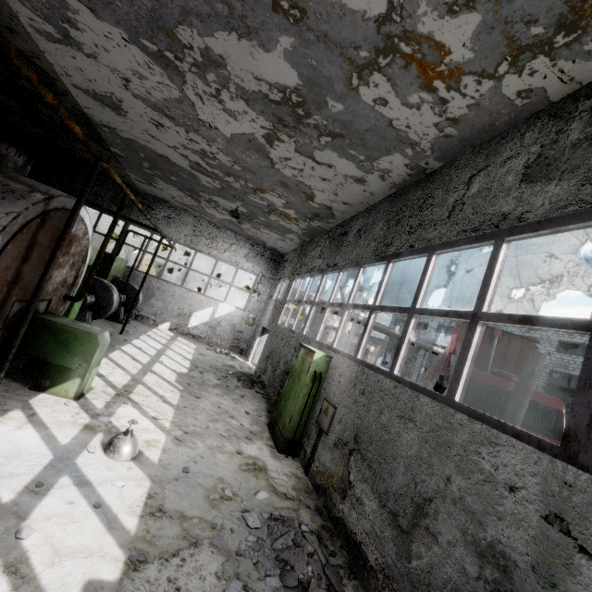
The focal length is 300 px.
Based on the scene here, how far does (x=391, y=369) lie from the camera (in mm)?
5082

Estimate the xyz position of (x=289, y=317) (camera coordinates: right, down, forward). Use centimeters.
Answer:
(-30, 93, 1268)

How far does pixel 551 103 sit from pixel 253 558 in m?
7.10

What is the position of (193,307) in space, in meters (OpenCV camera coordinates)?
(-6.12, 0.69, 17.73)

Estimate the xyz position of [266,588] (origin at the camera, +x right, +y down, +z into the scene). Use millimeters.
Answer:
(-330, 3311, 3348)

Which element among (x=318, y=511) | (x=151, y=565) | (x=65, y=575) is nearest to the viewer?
(x=65, y=575)

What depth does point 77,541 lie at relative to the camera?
3.07m

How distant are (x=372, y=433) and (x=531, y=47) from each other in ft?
18.3

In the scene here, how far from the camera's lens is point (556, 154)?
3.66m

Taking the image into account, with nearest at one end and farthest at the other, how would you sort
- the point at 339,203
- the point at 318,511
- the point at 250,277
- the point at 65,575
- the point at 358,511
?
the point at 65,575
the point at 358,511
the point at 318,511
the point at 339,203
the point at 250,277

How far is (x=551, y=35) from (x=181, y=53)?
18.8 feet

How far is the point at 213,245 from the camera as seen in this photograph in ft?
59.1

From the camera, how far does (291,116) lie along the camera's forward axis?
6.14 meters

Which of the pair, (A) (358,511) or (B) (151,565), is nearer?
(B) (151,565)

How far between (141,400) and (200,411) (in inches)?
56.3

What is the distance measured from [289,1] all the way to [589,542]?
6454 millimetres

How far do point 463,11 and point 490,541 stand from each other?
5.59m

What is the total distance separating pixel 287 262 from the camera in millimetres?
17188

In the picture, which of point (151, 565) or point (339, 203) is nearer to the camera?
point (151, 565)

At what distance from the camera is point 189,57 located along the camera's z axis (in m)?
5.61

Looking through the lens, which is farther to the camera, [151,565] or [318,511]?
[318,511]

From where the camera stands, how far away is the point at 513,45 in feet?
11.6

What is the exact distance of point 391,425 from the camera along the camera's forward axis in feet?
14.9
